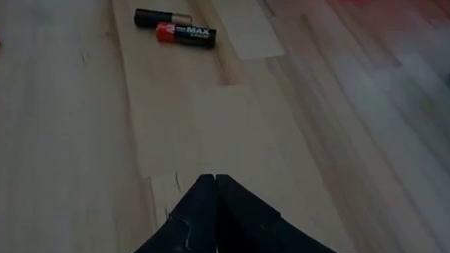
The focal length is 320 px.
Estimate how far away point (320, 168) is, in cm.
20.9
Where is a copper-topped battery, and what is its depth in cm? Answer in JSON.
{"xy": [147, 18], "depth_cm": 27.1}
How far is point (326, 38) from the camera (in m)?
0.284
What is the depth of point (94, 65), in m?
0.253
